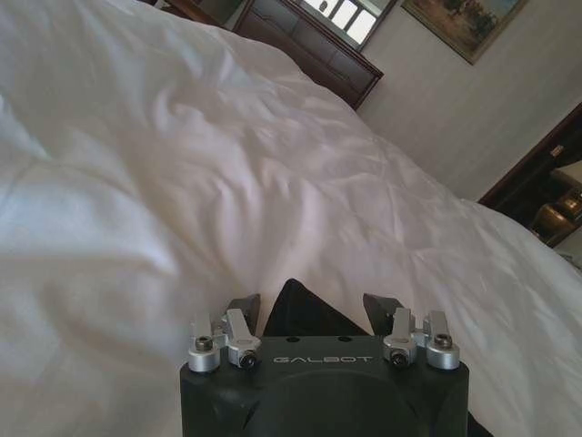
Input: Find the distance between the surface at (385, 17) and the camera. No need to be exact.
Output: 2.9 m
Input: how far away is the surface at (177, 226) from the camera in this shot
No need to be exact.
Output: 0.2 m
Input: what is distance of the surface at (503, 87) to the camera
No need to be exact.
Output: 3.1 m
